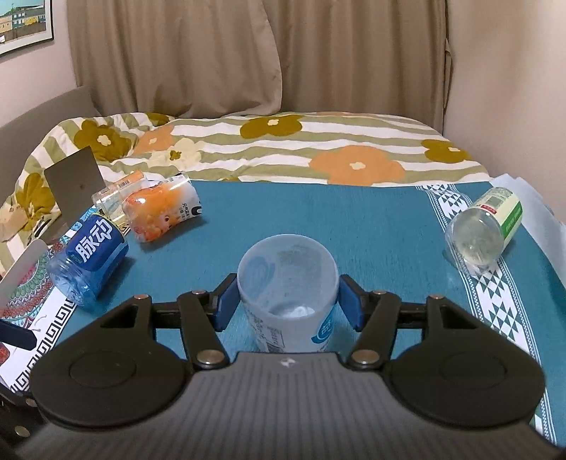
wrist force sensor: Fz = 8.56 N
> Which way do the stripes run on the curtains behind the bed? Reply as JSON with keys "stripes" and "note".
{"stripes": null, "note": "The curtains are plain, with no stripes."}
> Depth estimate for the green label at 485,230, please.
0.192 m
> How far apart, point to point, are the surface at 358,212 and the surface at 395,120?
1.014 m
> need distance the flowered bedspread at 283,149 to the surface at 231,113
0.636 m
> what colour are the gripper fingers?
The gripper fingers are black.
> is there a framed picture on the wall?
Yes, part of a framed picture shows in the top left corner.
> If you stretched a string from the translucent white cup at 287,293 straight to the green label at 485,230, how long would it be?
0.188 m
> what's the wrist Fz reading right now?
8.56 N
